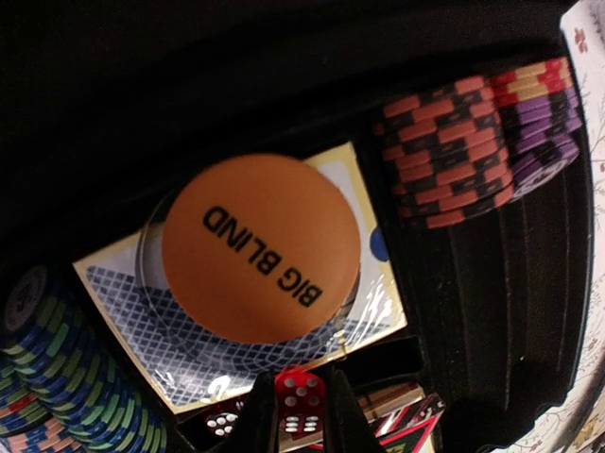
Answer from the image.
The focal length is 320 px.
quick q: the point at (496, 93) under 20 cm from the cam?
yep
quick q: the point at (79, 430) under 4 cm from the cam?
nope
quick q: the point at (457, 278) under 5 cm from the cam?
nope
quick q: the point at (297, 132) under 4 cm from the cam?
nope
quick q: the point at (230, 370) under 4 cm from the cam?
nope
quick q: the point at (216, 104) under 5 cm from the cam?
nope
